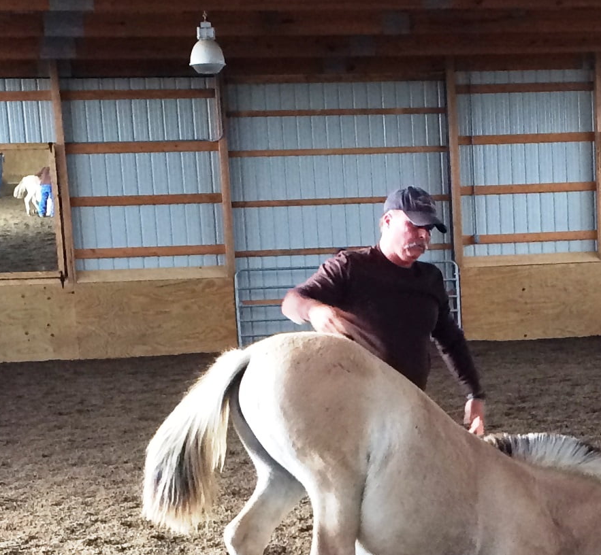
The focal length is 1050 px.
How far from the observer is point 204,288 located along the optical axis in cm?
1438

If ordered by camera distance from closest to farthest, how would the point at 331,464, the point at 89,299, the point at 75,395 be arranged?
1. the point at 331,464
2. the point at 75,395
3. the point at 89,299

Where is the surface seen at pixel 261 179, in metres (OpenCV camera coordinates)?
(-0.53, -1.33, 14.71)

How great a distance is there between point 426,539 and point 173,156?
11.6 m

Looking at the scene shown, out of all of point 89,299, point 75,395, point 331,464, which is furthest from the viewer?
point 89,299

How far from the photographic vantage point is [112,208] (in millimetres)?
14555

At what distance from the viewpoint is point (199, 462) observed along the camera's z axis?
3606 mm

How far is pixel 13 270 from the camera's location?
1448 cm

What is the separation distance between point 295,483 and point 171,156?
11.2m

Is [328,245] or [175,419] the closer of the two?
[175,419]

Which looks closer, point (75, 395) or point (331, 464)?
point (331, 464)

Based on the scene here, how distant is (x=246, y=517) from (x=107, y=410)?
6.02 metres

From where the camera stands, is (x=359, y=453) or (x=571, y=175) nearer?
(x=359, y=453)

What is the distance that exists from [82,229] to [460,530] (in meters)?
11.8

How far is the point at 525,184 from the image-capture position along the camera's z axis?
14.8 m

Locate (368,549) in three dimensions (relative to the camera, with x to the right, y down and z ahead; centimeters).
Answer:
(22, 90, 341)

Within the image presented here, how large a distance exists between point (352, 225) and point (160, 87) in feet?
10.3

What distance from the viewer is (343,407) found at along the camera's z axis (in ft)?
11.0

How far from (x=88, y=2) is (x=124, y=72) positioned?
3.66m

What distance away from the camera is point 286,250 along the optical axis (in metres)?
14.7

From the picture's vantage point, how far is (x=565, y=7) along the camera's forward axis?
38.3 feet

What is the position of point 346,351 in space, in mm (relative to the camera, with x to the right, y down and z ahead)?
(150, 242, 3447)

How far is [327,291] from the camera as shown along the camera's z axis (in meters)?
3.88
